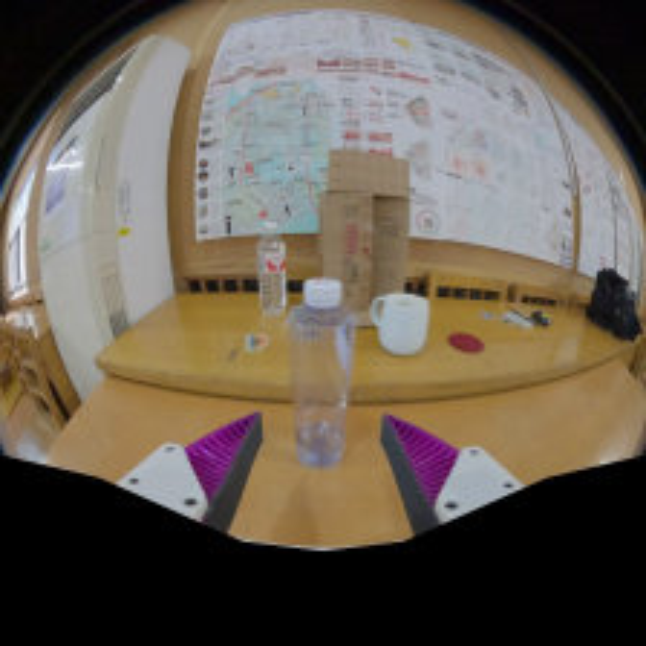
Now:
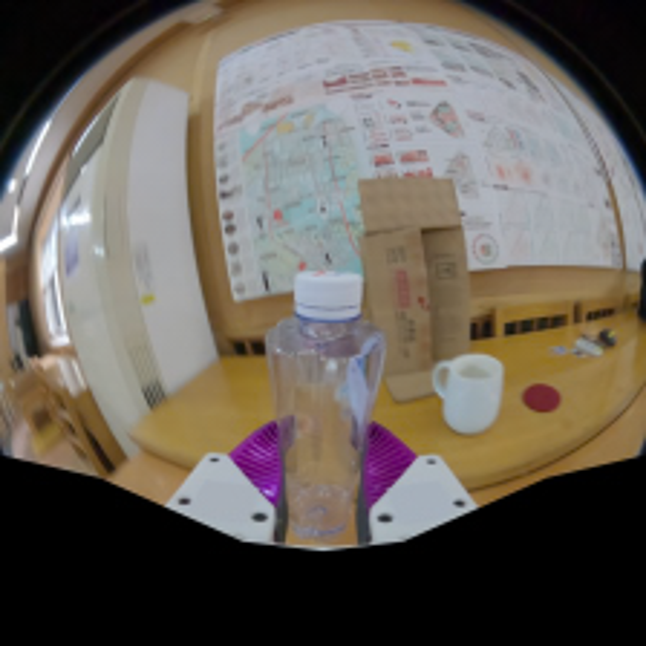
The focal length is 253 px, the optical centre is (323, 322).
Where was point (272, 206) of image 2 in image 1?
[245, 159]
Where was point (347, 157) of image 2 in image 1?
[321, 127]
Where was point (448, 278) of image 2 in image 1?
[391, 238]
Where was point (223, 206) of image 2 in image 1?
[200, 154]
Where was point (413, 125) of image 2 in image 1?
[387, 111]
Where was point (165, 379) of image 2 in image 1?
[130, 309]
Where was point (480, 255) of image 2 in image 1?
[422, 225]
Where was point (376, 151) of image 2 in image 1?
[348, 127]
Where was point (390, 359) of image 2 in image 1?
hidden
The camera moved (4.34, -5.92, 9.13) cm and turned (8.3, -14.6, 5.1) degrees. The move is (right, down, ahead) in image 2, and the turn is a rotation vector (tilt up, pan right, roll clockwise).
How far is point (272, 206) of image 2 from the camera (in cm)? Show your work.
Same point in image 1: (245, 159)
Lens distortion: too large to triangulate
Estimated depth ≈ 68.9 cm
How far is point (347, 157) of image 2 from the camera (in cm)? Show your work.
Same point in image 1: (321, 127)
Lens distortion: too large to triangulate
Estimated depth ≈ 60.0 cm
